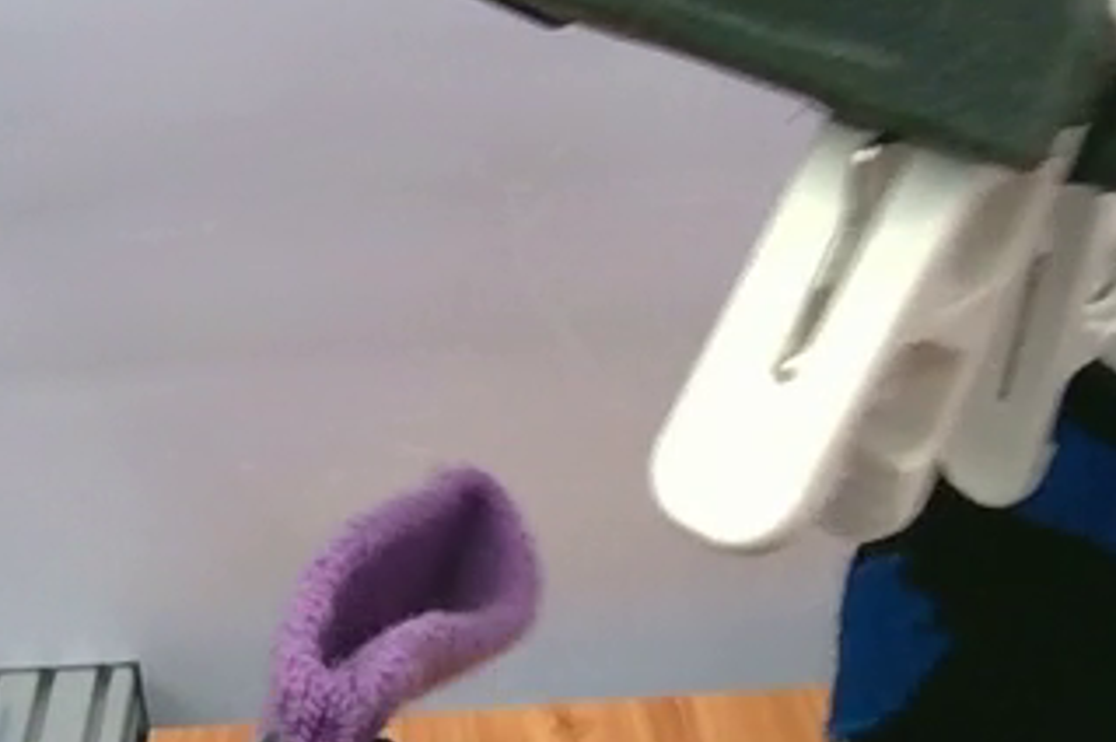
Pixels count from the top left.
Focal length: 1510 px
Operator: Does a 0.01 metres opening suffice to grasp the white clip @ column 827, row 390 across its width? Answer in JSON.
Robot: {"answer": false}
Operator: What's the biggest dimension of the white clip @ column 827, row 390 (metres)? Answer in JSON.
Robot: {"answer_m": 0.034}
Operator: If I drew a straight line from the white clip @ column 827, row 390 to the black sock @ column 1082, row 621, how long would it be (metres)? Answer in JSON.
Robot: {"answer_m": 0.084}
